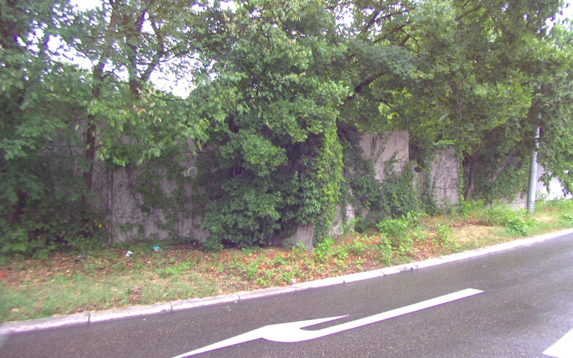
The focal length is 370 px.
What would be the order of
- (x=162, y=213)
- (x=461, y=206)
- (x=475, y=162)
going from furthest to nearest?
(x=475, y=162)
(x=461, y=206)
(x=162, y=213)

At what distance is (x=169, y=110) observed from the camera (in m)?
6.29

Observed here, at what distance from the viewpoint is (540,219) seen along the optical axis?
45.4 feet

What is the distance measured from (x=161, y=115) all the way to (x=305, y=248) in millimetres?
4177

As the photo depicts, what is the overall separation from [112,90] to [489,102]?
407 inches

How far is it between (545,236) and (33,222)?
1372 cm

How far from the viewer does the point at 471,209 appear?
50.5ft

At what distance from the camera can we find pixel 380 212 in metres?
11.5

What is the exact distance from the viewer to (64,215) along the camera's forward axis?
8.24 m

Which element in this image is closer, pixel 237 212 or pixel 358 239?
pixel 237 212

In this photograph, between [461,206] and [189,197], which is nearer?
[189,197]

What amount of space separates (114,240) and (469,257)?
822cm

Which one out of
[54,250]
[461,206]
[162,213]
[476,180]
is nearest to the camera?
[54,250]

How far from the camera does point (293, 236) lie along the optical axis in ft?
27.3

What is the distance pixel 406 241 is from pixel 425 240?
2.72 feet

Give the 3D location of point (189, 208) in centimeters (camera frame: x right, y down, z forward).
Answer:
(-257, 75, 983)

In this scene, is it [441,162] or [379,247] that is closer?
[379,247]

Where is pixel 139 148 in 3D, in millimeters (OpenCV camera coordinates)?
(-2823, -570, 7222)

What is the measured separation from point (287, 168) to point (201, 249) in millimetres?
2667

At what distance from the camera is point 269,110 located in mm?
7040

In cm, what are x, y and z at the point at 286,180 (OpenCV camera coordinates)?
(1, 3, 856)

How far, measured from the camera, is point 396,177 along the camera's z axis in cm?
1181

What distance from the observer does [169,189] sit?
9640mm
